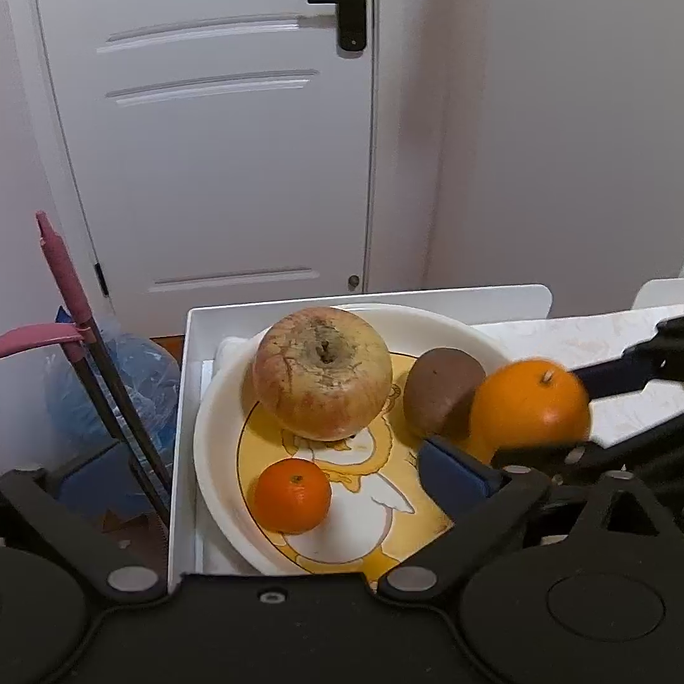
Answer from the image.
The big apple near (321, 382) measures 7.0 cm across.
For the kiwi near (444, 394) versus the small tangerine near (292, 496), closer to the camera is the small tangerine.
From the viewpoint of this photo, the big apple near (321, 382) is 22.4 cm away.
